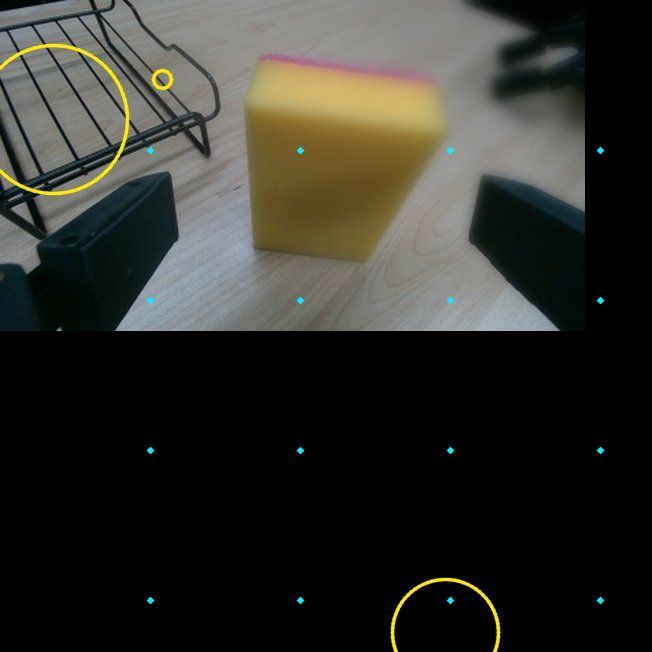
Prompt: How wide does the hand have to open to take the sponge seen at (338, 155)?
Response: Approximately 2.7 in

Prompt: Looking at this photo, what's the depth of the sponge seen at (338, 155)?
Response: Approximately 4.4 in

